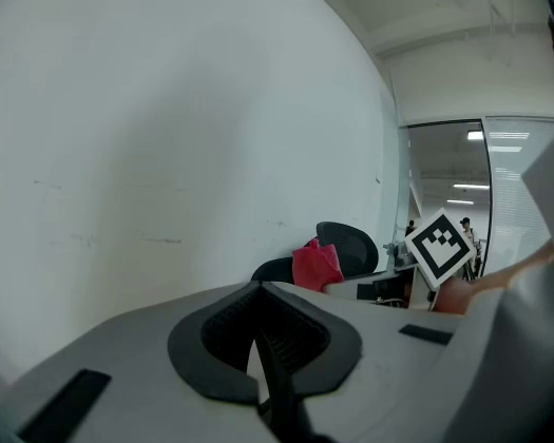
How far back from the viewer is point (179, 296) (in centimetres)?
28.5

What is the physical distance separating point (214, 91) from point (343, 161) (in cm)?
54.7

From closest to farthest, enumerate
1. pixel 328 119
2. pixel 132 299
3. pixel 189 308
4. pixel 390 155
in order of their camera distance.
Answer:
pixel 189 308 < pixel 132 299 < pixel 328 119 < pixel 390 155

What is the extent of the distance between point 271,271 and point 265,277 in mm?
23

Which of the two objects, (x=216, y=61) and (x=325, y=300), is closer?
(x=325, y=300)

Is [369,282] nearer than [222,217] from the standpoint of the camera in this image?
Yes

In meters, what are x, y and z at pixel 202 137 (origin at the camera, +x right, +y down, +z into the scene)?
(-0.150, -0.169, 0.272)

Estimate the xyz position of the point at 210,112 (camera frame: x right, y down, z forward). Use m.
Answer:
(-0.137, -0.230, 0.270)

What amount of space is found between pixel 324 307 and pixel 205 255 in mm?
294

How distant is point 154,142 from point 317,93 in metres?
0.564

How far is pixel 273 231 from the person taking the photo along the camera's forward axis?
1.397 ft

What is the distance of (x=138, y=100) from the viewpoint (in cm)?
17.6

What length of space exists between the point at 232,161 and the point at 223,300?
306mm

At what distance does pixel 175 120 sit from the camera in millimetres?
231

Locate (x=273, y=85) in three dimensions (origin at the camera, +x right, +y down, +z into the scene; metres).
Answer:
(0.001, -0.380, 0.356)

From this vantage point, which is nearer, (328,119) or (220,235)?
(220,235)

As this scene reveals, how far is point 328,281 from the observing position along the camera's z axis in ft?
0.748

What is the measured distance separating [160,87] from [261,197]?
0.331 meters

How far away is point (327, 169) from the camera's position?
0.550 meters

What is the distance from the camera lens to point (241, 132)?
0.324 m

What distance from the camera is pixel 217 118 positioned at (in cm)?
28.3

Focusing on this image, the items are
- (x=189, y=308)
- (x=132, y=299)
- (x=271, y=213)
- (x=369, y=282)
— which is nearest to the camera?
(x=189, y=308)

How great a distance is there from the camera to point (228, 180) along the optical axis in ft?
1.065
